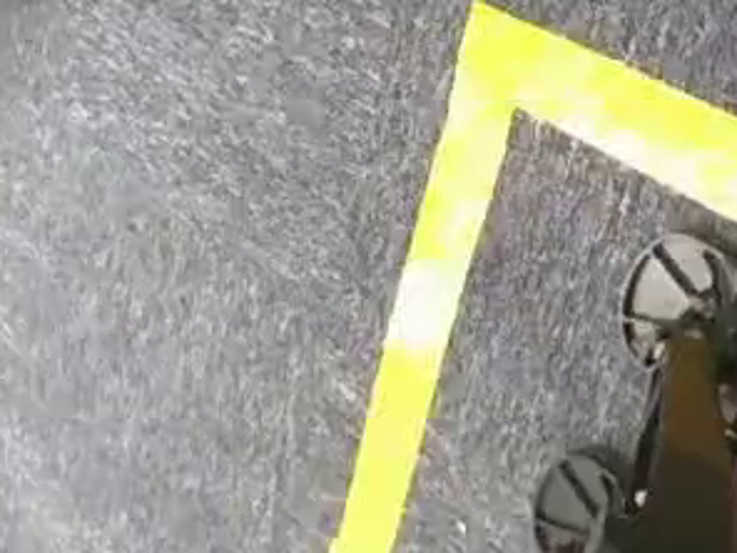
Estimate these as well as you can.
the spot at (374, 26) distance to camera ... 70.4 centimetres
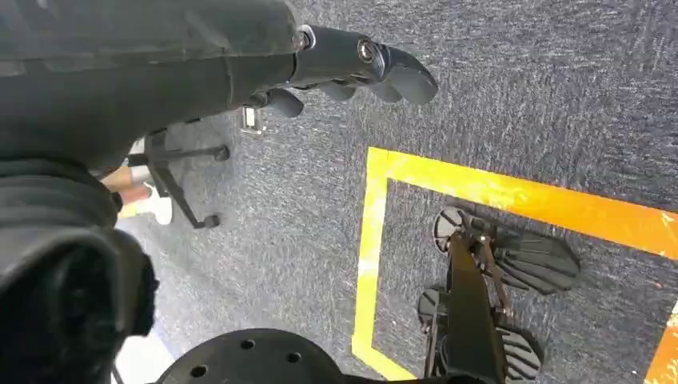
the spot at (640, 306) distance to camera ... 46.3 centimetres
